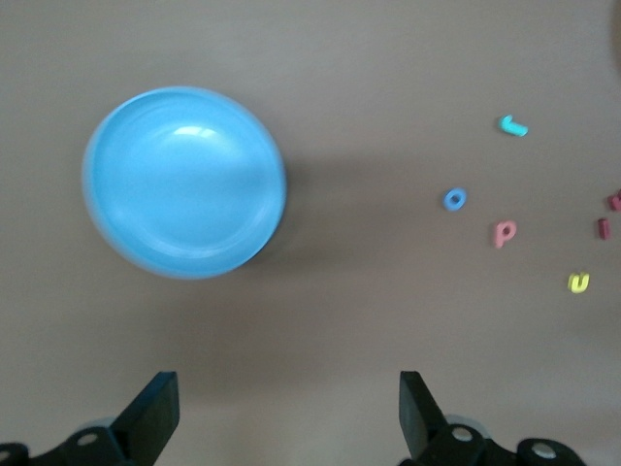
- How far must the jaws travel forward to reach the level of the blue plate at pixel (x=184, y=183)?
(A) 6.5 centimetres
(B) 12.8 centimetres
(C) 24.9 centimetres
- (C)
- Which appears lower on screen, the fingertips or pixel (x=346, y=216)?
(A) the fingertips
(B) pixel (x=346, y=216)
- (A)
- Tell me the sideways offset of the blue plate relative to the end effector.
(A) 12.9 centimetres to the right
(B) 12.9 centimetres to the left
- (B)
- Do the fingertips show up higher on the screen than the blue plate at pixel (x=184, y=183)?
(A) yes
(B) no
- (B)
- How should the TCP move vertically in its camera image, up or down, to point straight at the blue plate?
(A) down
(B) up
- (B)
